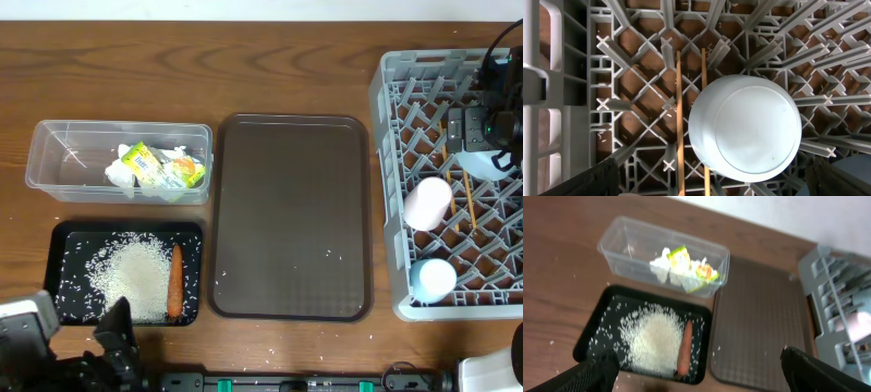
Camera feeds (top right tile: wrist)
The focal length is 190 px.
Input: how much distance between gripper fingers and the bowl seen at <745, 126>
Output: 0.086 metres.
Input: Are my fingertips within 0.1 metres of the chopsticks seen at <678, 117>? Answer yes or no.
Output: No.
